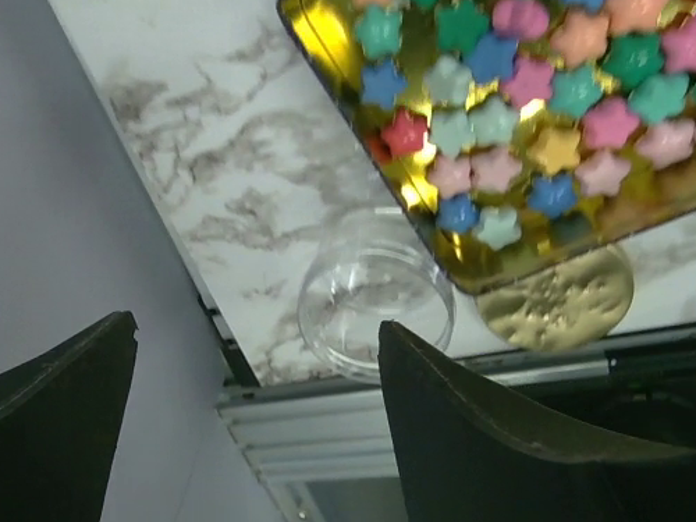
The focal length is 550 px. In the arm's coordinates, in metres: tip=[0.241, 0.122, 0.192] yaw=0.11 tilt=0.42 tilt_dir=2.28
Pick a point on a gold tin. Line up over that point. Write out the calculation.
Gold tin: at (316, 10)
Going straight down, the gripper lands at: (345, 134)
Error right in the image ≈ -0.016 m
Error up in the image ≈ 0.064 m
Image right, in the arm's axes = (cos(yaw), sin(yaw)) = (cos(0.11), sin(0.11)) = (0.994, 0.110)
Image up, in the arm's axes = (-sin(yaw), cos(yaw)) = (-0.110, 0.994)
Move = error right × image right + error up × image up = -0.016 × (0.994, 0.110) + 0.064 × (-0.110, 0.994) = (-0.023, 0.062) m
Target = tip + move = (0.241, 0.122) + (-0.023, 0.062) = (0.218, 0.184) m
Distance to move = √((-0.023)² + 0.062²) = 0.066 m
Lined up before the move (within 0.02 m)? 0.066 ≥ 0.02, so no
